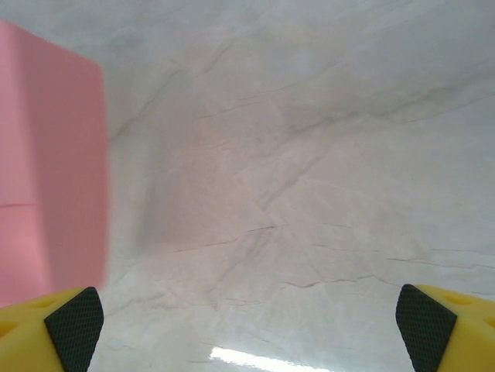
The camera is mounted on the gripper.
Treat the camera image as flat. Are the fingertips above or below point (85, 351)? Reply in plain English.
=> In the camera image, the fingertips are above point (85, 351).
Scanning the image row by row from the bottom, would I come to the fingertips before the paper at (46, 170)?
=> Yes.
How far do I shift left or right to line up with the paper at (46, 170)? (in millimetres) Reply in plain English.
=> I'd say 122 millimetres left.
